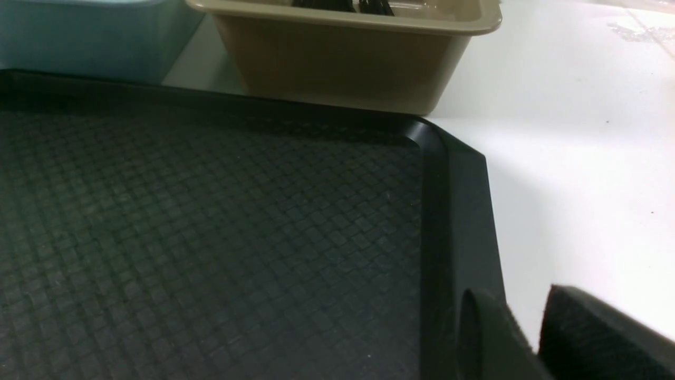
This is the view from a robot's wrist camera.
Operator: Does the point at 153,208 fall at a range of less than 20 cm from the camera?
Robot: nope
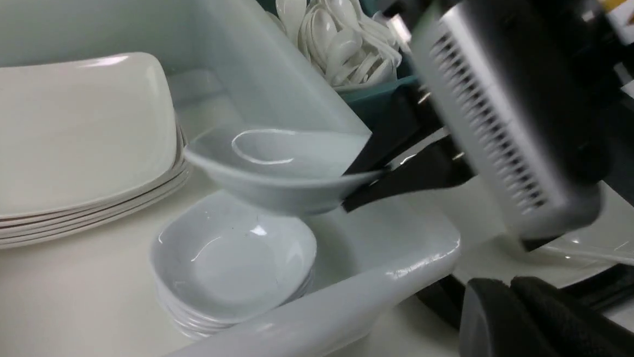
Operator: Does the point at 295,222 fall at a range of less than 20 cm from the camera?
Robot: nope
